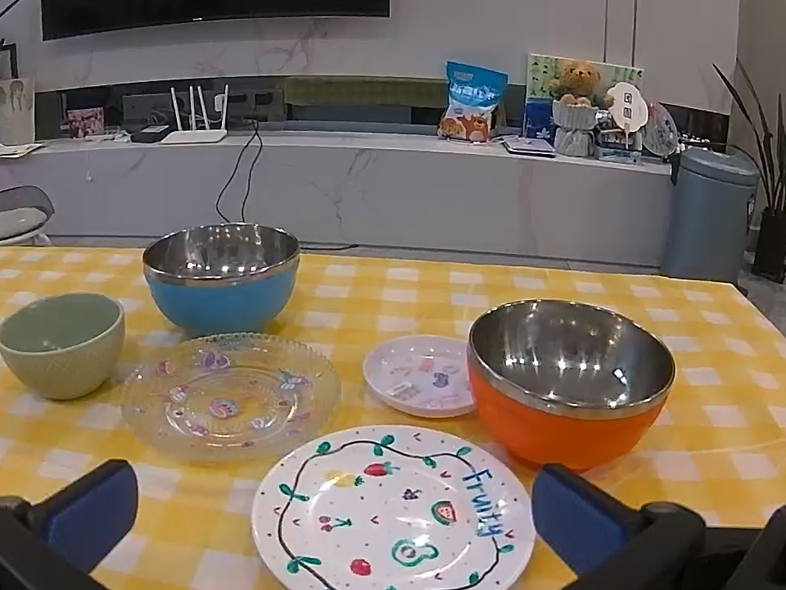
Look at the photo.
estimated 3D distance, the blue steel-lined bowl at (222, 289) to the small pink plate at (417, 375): 0.149 metres
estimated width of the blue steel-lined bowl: 0.111 metres
